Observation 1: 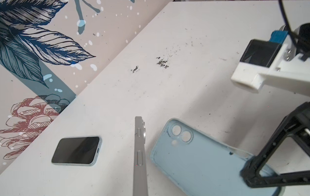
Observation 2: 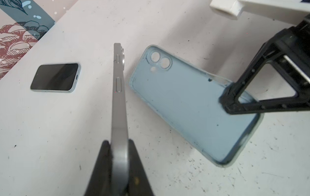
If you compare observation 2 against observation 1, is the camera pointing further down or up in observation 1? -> Up
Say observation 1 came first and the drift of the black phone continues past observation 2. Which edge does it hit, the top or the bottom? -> The top
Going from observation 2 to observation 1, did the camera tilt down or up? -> Up
